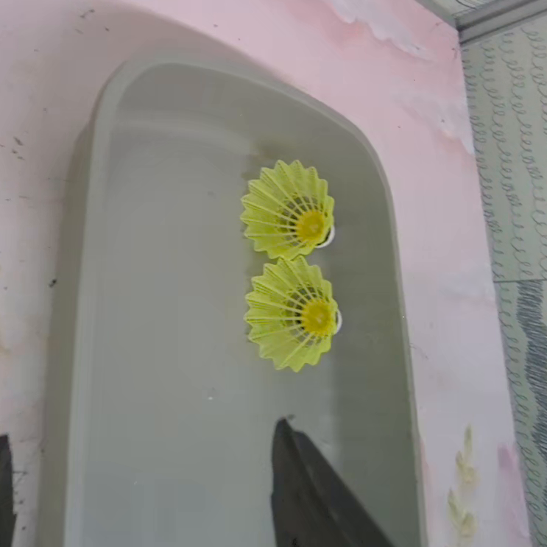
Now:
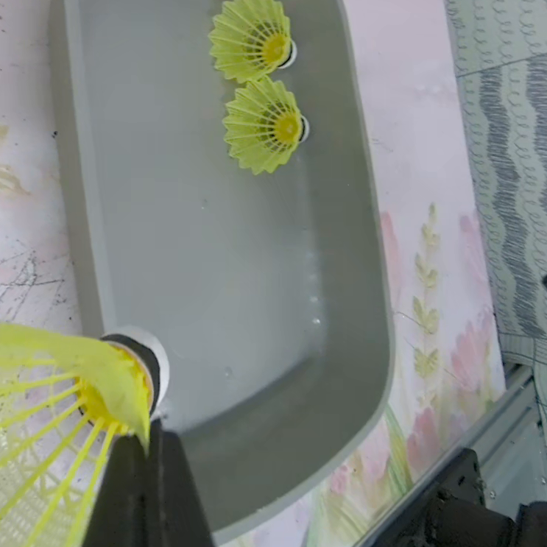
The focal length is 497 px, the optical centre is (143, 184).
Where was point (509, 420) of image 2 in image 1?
out of view
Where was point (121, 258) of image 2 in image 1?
[103, 452]
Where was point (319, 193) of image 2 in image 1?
[346, 400]
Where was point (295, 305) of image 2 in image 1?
hidden
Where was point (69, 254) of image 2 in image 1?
[40, 437]
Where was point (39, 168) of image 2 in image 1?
[26, 321]
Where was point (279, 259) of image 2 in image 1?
hidden
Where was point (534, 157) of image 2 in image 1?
out of view
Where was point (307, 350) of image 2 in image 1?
out of view
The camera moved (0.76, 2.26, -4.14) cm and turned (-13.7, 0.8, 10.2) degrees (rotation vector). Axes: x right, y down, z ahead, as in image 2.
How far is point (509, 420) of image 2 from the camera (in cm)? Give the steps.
In image 1: out of view, so can't triangulate
Depth ≈ 62.8 cm
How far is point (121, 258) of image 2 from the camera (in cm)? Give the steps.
In image 1: (103, 452)
Lens distortion: small, but non-square pixels can throw off triangulation
Depth ≈ 32.5 cm
